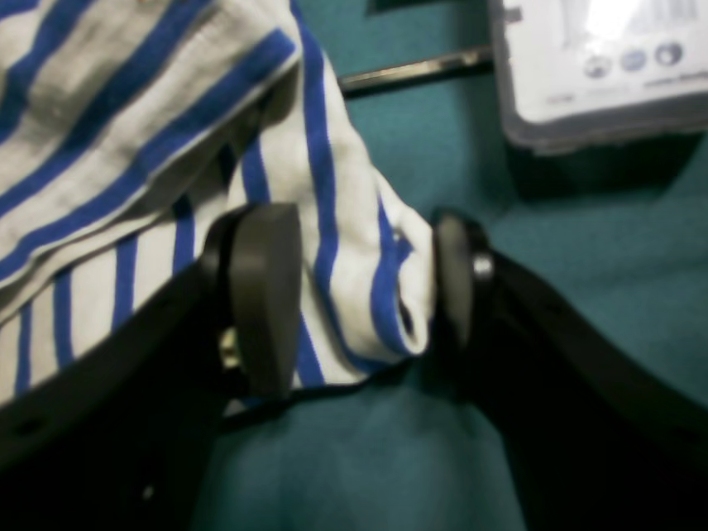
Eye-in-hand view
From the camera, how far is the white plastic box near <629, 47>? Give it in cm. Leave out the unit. 8.3
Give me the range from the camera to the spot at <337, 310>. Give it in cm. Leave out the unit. 10.7
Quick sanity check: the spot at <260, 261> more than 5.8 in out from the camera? No.
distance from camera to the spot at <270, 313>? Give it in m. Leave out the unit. 0.084
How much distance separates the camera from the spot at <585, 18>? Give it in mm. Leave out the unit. 85
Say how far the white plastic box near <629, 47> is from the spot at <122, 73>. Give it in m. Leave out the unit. 0.111
